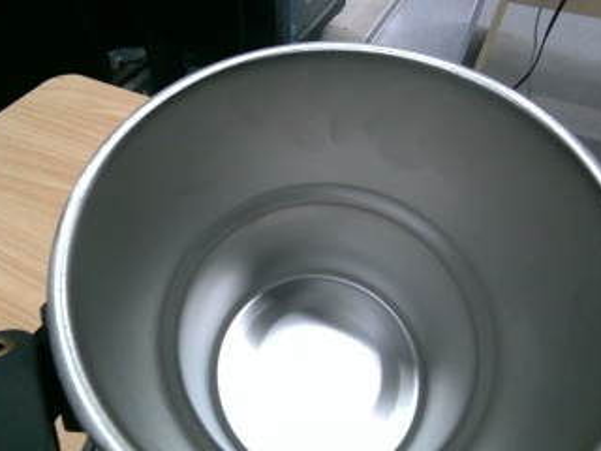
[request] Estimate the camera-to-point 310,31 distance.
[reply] 1.54 metres.
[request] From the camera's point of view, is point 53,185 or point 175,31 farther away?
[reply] Point 175,31 sits farther back.
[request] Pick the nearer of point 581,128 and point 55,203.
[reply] That's point 55,203.
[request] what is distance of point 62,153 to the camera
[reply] Depth: 0.32 metres.
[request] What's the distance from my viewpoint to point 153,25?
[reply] It's roughly 1.26 metres from the lens.
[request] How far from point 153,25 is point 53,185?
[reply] approx 1.17 metres
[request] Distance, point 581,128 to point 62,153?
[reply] Around 1.52 metres, point to point.
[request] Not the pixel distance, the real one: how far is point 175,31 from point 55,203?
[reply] approx 1.26 metres
